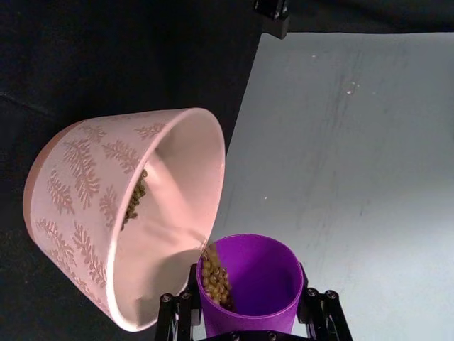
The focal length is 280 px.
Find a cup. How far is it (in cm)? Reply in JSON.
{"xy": [86, 174], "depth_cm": 13.1}
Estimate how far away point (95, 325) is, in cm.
25.1
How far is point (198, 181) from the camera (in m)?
0.23
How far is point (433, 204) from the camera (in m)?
0.64
